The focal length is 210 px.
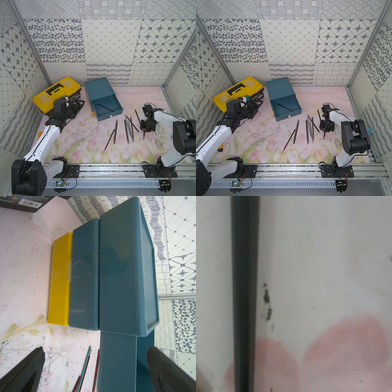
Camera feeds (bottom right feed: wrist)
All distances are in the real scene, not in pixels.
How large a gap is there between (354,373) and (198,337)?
6.4 cm

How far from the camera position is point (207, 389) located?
0.254 feet

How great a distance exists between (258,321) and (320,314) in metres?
0.022

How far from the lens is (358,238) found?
0.071 metres

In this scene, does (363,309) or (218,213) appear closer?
(218,213)

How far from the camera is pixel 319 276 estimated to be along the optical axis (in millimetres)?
72

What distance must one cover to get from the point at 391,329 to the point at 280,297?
0.142ft

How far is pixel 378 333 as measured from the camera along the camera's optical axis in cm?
8.6

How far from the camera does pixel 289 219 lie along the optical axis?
0.064 m

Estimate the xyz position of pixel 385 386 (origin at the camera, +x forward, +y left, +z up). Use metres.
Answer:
(0.097, -0.037, -0.037)

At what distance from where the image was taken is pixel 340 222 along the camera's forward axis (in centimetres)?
6.8

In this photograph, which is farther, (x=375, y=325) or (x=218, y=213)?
(x=375, y=325)

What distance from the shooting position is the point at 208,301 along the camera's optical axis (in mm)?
66

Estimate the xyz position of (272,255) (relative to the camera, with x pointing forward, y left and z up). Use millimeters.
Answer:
(66, 7, 11)

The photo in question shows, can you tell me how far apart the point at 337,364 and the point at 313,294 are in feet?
0.102

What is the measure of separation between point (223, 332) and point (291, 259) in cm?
3.3

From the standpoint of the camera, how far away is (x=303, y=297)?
0.241 ft

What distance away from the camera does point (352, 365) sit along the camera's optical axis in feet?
0.291

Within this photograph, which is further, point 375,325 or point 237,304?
point 375,325

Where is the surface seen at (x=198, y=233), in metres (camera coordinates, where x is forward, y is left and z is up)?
(0.058, 0.028, 0.017)
